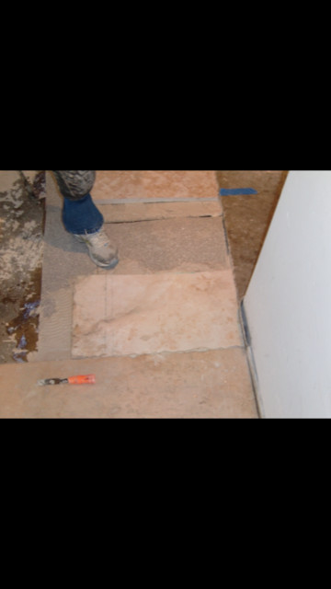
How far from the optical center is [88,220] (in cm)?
163

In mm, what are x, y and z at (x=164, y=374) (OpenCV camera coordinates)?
(-6, 358, 1688)

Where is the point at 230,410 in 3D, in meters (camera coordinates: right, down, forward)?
(0.28, 0.50, 1.62)

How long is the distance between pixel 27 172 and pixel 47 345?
1145mm

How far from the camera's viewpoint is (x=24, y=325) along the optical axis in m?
1.80

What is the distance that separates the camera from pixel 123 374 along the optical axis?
5.54 ft

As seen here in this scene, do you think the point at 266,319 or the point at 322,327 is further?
the point at 266,319

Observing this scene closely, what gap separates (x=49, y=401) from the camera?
1.63 m

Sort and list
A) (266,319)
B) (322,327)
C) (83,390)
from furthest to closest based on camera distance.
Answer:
(83,390), (266,319), (322,327)

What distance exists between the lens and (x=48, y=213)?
210cm

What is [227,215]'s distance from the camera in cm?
218

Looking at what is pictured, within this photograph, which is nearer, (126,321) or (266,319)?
(266,319)

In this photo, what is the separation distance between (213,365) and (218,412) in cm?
21

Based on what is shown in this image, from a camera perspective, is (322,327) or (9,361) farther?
(9,361)

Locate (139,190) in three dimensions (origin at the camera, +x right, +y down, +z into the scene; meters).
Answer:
(-0.15, -0.61, 2.19)

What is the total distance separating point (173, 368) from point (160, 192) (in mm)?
1053

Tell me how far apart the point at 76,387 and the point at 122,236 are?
2.71 feet

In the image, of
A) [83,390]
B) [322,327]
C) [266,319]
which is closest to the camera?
[322,327]

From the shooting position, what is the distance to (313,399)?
37.0 inches

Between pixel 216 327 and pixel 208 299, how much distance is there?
15 centimetres

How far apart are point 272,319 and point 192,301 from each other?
594 millimetres

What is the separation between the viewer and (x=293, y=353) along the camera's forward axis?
3.55 ft

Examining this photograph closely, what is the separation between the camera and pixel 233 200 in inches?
88.6
